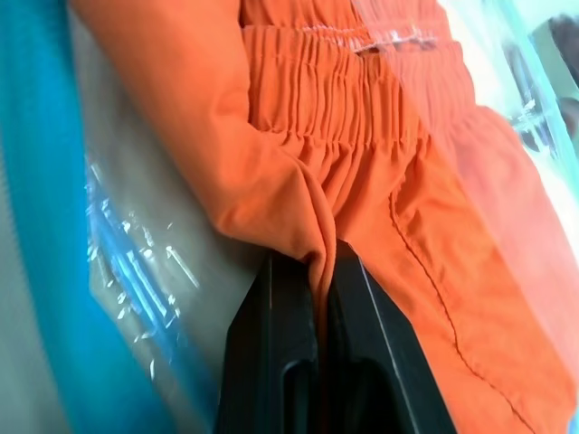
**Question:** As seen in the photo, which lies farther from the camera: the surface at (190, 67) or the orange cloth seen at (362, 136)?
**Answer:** The orange cloth seen at (362, 136)

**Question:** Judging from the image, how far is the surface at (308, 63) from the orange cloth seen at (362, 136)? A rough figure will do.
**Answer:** 1 in

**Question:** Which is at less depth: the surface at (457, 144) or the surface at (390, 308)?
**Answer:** The surface at (390, 308)

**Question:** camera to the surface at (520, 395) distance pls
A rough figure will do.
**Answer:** 4 in

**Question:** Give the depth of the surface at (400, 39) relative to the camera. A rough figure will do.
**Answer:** 5 in

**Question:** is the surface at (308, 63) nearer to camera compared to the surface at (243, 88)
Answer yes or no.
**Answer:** No

